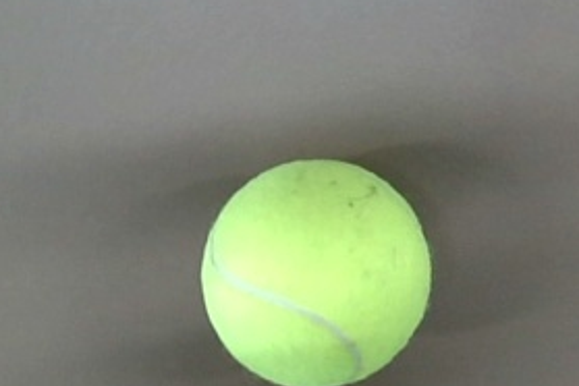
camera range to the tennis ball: 0.177 metres
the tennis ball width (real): 0.055 metres
